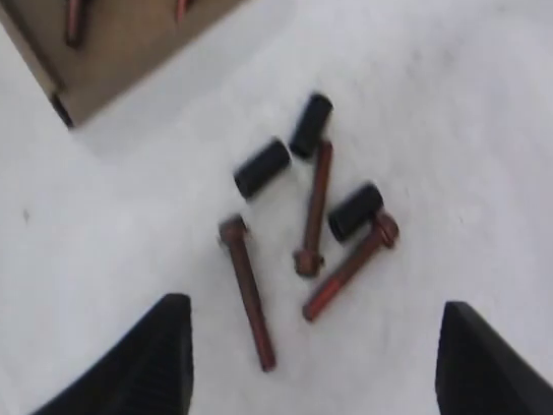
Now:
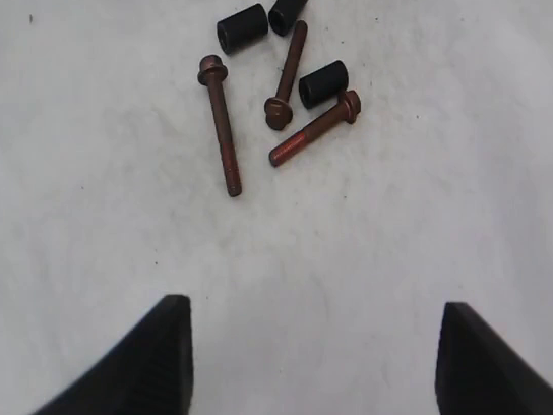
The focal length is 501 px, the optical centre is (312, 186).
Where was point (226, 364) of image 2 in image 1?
out of view
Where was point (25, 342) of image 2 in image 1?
out of view
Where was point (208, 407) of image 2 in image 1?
out of view
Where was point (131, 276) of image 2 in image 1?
out of view
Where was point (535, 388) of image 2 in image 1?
on the gripper
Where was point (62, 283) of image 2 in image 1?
out of view
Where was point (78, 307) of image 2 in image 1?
out of view
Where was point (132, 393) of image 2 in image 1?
on the gripper
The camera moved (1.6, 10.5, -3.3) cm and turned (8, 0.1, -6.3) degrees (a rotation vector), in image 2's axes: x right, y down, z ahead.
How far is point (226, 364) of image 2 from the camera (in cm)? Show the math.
In image 1: out of view, so can't triangulate
Estimated depth ≈ 24.5 cm
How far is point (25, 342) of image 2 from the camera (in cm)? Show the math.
In image 1: out of view, so can't triangulate
Estimated depth ≈ 22.9 cm
